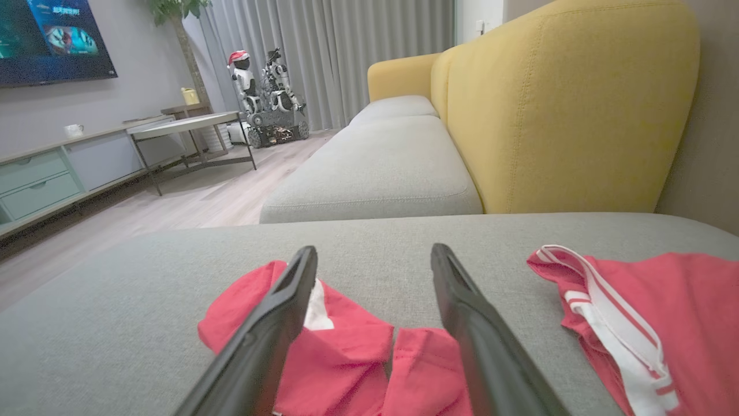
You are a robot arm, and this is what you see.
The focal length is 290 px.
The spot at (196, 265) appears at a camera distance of 41.9 centimetres.
